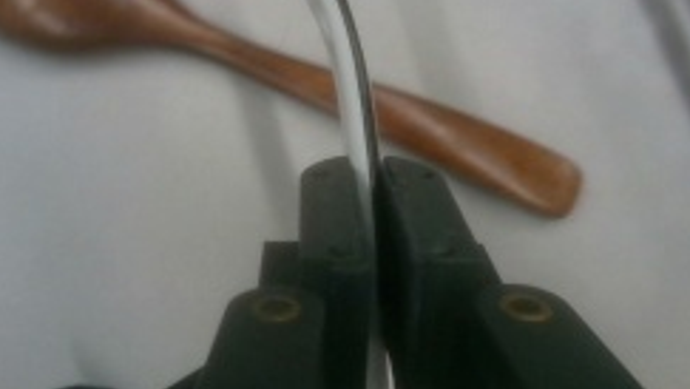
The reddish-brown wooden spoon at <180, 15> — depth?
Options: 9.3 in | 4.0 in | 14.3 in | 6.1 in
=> 6.1 in
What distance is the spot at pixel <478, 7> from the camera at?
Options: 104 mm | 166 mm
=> 166 mm
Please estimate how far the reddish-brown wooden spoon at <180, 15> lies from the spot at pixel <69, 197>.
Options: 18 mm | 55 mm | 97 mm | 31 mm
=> 55 mm
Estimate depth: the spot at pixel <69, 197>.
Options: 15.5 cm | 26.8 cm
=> 15.5 cm
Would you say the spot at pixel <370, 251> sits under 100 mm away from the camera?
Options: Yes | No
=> Yes
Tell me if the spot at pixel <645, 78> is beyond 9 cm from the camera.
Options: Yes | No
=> Yes
